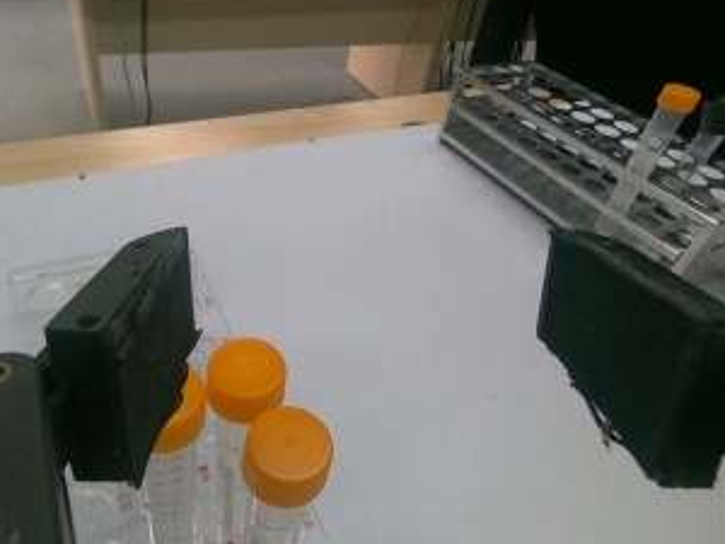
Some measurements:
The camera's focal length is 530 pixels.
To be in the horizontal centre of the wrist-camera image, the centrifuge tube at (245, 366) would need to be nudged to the right.
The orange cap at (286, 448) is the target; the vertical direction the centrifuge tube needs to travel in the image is down.
